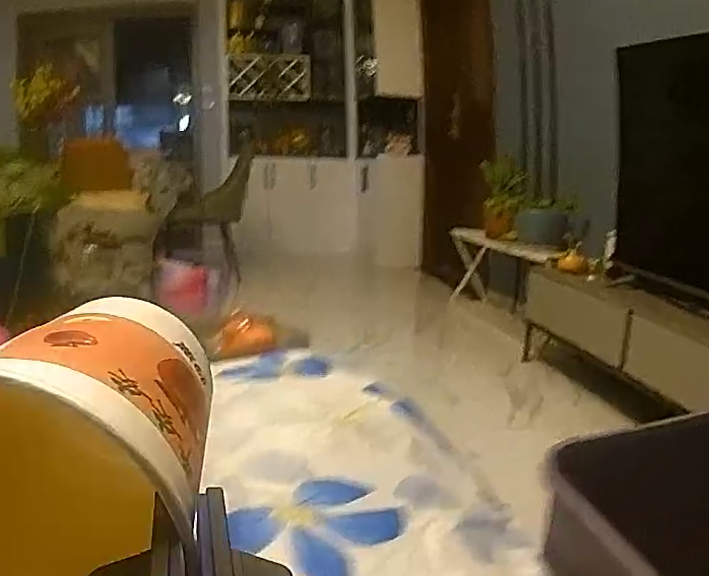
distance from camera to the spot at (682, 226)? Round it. Its depth is about 194 centimeters.
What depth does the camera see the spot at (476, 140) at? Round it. Around 389 centimeters.
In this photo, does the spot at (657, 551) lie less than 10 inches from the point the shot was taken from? no
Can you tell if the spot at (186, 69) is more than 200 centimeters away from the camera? yes
